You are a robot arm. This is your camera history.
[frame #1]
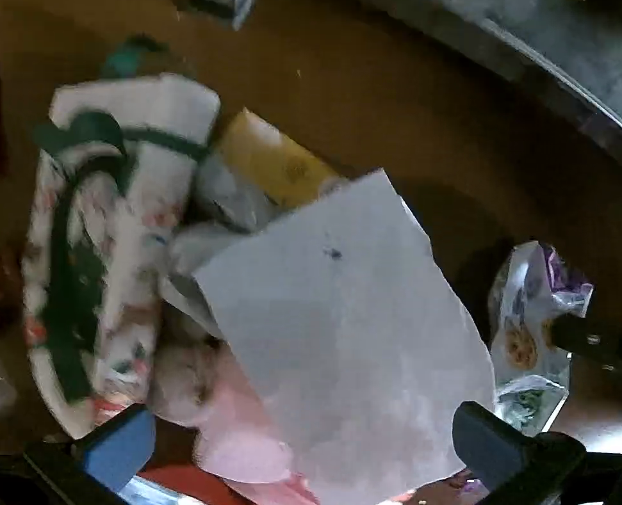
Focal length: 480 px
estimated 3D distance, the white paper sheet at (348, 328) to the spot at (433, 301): 3.8 cm
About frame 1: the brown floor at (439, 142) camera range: 29.9 cm
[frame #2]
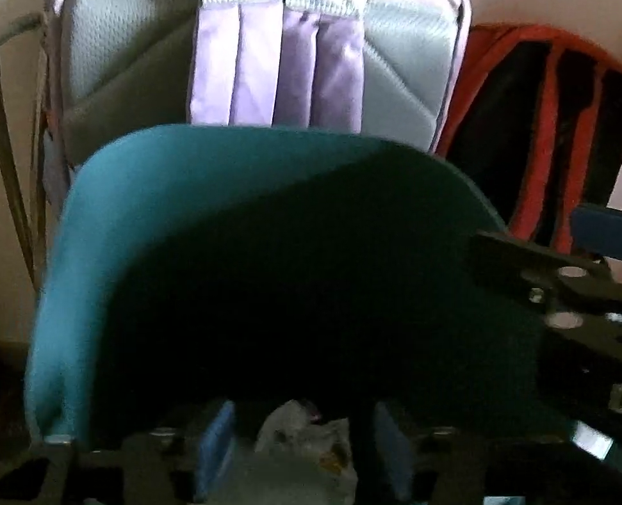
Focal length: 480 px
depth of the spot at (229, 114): 28.2 cm
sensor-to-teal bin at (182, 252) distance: 31.8 cm
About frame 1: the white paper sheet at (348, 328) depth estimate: 17.7 cm
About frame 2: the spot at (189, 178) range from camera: 28.5 cm
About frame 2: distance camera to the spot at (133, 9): 25.1 cm
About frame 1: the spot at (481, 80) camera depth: 30.7 cm
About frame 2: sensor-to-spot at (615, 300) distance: 9.1 cm
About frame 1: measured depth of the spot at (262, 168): 22.6 cm
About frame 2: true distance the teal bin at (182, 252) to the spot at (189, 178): 5.7 cm
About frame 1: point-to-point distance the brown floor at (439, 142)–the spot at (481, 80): 6.1 cm
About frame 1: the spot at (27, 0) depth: 24.8 cm
